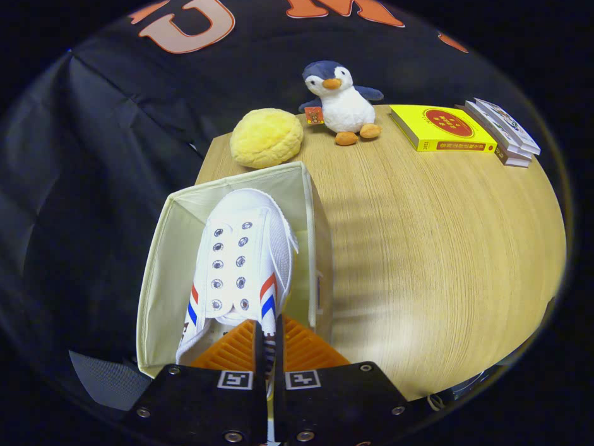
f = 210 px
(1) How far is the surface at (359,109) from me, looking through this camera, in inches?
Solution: 14.2 inches
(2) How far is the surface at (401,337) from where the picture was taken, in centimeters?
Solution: 22.8 centimeters
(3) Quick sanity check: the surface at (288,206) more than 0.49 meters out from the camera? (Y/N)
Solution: N
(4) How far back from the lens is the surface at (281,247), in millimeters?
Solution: 153 millimeters
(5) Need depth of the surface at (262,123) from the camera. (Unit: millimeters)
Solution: 365 millimeters
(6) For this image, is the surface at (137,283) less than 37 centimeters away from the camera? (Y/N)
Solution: N
